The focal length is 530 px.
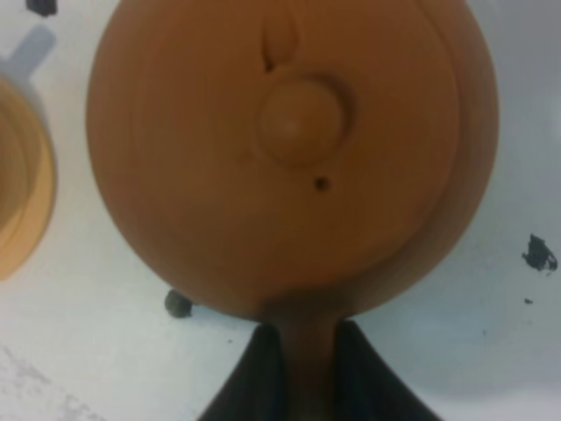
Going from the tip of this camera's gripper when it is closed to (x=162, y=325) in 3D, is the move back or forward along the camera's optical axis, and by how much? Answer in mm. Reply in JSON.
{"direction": "forward", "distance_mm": 43}

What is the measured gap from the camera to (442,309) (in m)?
0.16

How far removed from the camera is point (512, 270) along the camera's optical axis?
0.16 m

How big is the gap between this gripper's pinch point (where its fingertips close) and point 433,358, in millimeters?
58

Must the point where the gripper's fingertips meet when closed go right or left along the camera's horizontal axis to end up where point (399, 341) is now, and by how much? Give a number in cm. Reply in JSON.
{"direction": "right", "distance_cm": 3.1}

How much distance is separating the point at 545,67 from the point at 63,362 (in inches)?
6.66

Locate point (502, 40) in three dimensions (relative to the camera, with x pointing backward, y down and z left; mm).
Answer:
(-155, -50, -65)

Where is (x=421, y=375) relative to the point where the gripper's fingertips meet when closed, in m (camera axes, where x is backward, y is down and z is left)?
(-0.039, 0.017, -0.038)

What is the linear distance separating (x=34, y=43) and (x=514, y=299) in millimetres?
162

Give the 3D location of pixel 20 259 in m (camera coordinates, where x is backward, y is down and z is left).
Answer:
(-0.163, 0.014, 0.079)

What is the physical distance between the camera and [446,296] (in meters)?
0.16

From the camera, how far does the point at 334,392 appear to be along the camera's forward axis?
106mm

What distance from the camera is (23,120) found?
0.16 meters

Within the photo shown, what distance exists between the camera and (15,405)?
0.545ft

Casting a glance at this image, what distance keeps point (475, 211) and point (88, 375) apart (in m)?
0.13

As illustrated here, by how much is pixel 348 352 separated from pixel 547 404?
0.302 ft

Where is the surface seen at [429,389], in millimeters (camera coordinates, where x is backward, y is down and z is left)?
(-158, 52, -45)

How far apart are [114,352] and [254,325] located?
44 mm

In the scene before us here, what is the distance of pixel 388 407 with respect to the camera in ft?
0.27

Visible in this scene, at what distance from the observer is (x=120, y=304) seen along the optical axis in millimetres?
163

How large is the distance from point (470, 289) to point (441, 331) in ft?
0.05

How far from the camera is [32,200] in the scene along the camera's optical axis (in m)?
0.16
